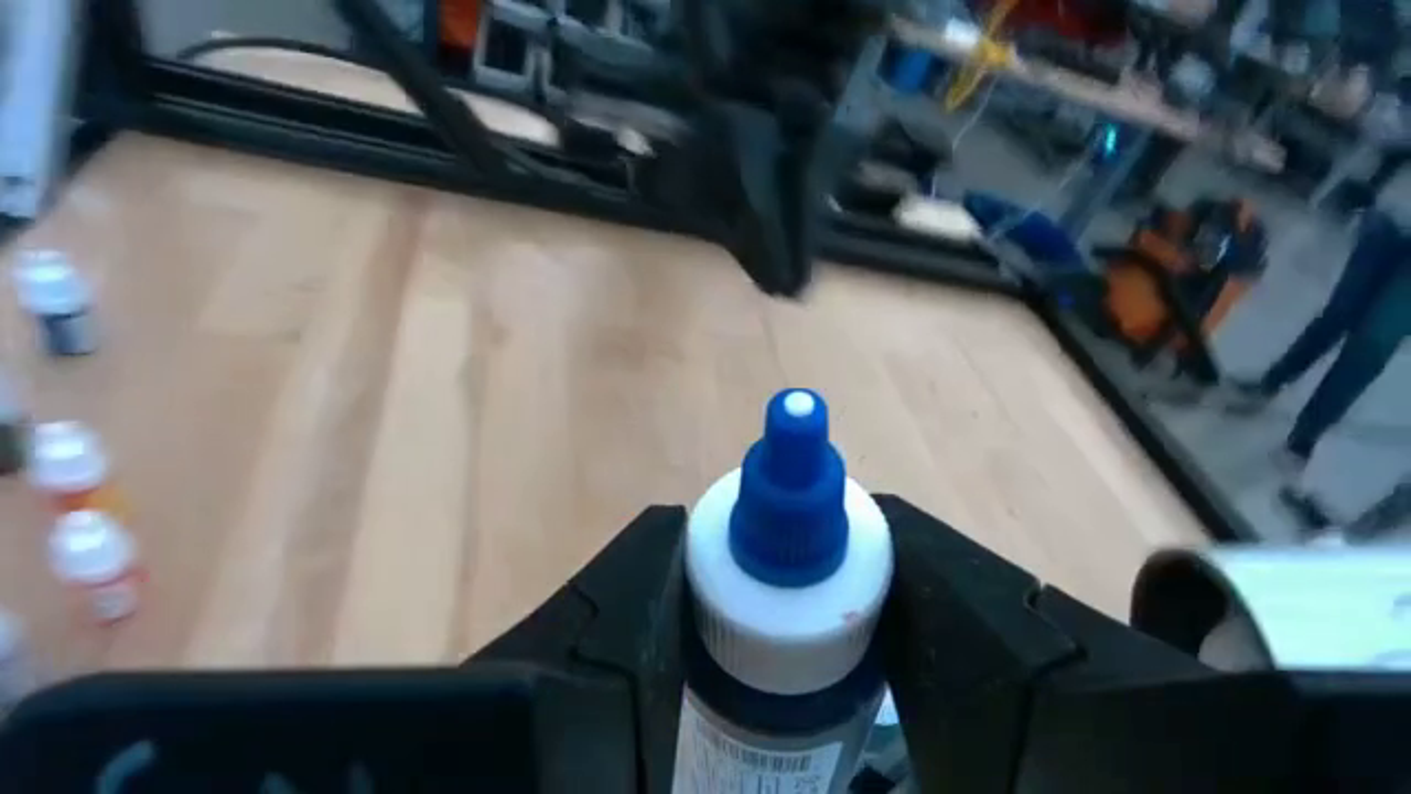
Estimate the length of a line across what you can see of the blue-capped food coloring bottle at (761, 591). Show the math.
Physical span ~ 2.4 cm
Opposite edges: (690, 588), (883, 598)
Span in pixels = sqrt((883 - 690)**2 + (598 - 588)**2) = 193 px
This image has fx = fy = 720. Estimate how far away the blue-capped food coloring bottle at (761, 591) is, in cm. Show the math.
Distance = focal length * physical span / span in pixels = 720 * 2.4 / 193 = 9.0 cm
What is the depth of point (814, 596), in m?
0.09
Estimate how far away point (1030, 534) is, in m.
0.44
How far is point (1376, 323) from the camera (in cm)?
263.7
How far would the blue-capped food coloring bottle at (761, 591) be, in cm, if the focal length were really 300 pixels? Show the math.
Distance = focal length * physical span / span in pixels = 300 * 2.4 / 193 = 3.7 cm
